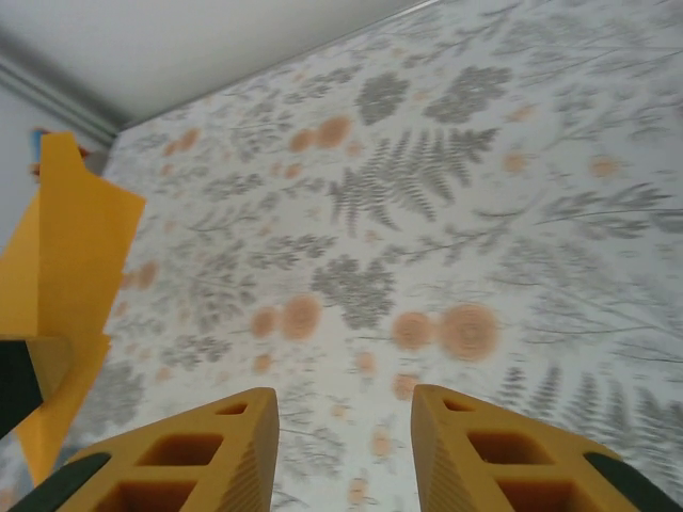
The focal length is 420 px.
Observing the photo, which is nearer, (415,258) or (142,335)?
(415,258)

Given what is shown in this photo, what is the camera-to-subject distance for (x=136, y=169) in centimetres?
65.3

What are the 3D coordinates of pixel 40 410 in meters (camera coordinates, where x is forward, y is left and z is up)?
(0.241, 0.175, -0.090)

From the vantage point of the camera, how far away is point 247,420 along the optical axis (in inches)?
2.97

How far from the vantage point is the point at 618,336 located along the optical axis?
0.236m

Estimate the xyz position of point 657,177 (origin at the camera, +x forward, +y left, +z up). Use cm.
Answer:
(25.5, -19.3, 4.8)

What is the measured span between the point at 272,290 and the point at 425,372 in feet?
0.557

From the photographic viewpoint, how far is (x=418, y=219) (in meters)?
0.338

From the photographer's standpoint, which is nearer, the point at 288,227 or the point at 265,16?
the point at 288,227

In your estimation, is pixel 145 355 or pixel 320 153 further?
pixel 145 355

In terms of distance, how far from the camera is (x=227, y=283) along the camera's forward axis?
0.434 m

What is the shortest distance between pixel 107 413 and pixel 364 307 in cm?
33.6

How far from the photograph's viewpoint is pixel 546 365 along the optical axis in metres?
0.251

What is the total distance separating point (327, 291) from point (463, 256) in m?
0.119

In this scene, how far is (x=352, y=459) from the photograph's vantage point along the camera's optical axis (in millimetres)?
294

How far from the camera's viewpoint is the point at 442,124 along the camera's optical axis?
1.180ft

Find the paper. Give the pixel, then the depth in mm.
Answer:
(75, 245), 265 mm

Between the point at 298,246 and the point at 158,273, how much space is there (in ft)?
0.711
